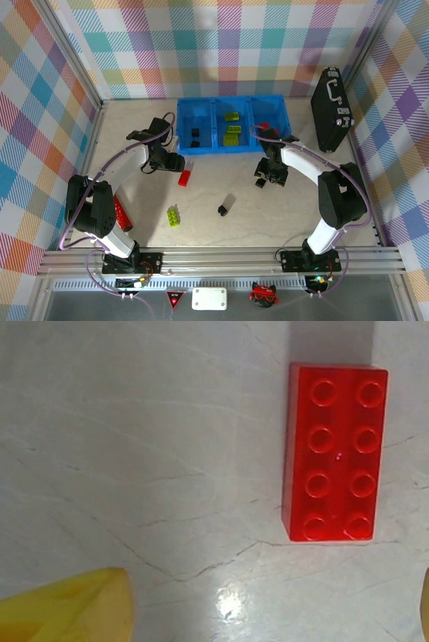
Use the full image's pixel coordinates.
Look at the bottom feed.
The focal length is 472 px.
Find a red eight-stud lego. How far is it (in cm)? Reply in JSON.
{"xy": [335, 452], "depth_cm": 16.3}
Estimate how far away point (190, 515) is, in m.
0.182
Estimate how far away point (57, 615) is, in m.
0.071
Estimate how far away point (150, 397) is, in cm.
17.1
